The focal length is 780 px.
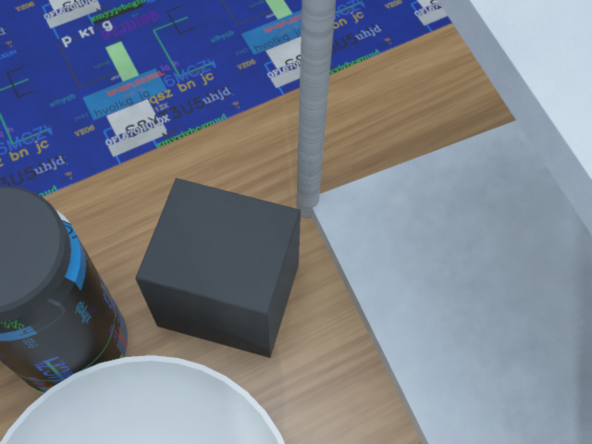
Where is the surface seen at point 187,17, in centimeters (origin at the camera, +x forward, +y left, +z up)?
(138.9, 19.4, 36.5)

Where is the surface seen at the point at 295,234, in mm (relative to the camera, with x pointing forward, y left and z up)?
(448, 0, -7)

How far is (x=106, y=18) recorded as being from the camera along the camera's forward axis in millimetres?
1386

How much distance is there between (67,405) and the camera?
0.439 metres

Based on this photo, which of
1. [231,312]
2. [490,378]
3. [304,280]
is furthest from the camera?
[304,280]

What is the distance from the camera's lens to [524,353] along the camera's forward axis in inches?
18.75

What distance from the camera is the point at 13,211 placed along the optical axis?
0.363m

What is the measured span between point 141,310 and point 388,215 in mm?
173

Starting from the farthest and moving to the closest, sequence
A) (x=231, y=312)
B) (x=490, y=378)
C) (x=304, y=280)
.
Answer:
1. (x=304, y=280)
2. (x=490, y=378)
3. (x=231, y=312)

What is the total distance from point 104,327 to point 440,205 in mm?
232

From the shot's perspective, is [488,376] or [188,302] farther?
[488,376]

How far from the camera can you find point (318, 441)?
1.529 ft

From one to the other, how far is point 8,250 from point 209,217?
0.389 feet

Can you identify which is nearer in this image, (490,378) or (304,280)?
(490,378)

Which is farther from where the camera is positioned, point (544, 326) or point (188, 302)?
point (544, 326)

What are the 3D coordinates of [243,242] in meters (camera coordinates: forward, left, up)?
(0.432, 0.029, -0.012)

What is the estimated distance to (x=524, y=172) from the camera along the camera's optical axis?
53.3 centimetres

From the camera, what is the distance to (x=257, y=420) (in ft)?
1.413

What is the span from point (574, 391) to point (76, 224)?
1.104ft

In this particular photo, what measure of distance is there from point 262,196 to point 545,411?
0.748ft

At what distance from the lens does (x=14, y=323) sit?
0.357 meters

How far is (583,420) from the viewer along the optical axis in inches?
18.06

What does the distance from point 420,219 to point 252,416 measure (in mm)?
174
